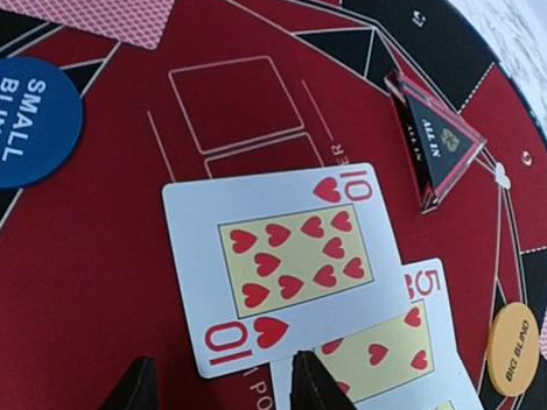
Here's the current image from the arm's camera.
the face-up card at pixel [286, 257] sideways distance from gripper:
0.021 m to the right
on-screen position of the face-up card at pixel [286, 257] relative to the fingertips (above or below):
above
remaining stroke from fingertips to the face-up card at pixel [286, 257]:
0.046 m
